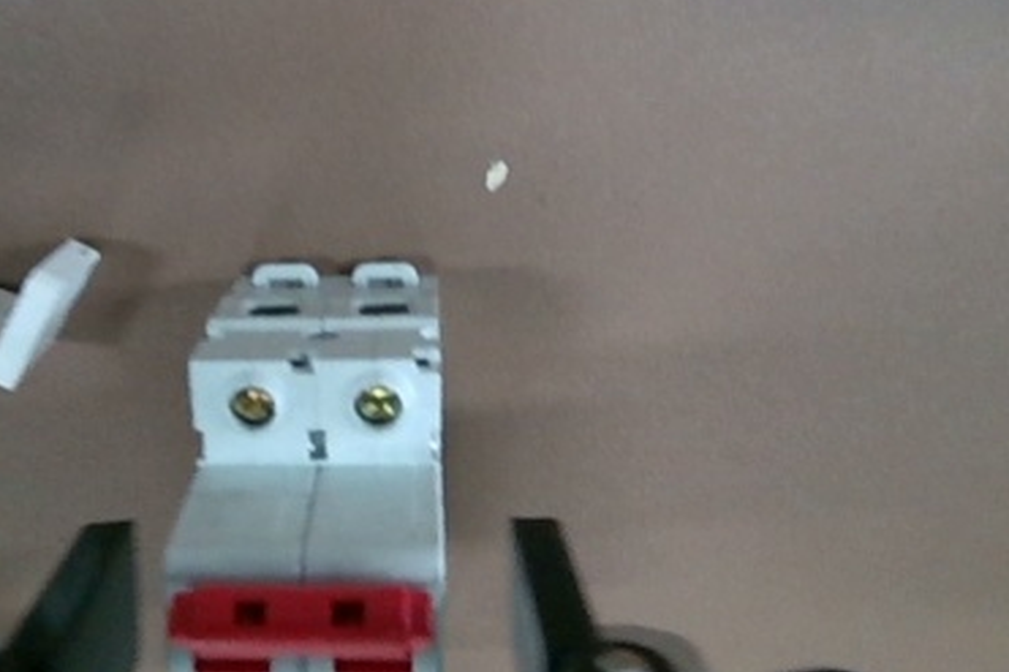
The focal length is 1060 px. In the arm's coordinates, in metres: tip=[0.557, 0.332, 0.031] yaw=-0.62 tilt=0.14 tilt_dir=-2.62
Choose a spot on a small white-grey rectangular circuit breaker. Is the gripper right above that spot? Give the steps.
Small white-grey rectangular circuit breaker: pixel (314, 559)
Where the gripper would land: (320, 567)
Offset right in the picture ~ 0.002 m
Offset up in the picture ~ 0.016 m
Picture right, in the arm's axes = (cos(yaw), sin(yaw)) = (cos(-0.62), sin(-0.62)) = (0.814, -0.581)
Picture up, in the arm's axes = (-sin(yaw), cos(yaw)) = (0.581, 0.814)
Move = offset right * picture right + offset up * picture up = 0.002 * (0.814, -0.581) + 0.016 * (0.581, 0.814) = (0.011, 0.012) m
Target = tip + move = (0.557, 0.332) + (0.011, 0.012) = (0.568, 0.344) m
Distance to move = sqrt(0.011**2 + 0.012**2) = 0.016 m
Lined up (within 0.02 m)? 0.016 < 0.02, so yes
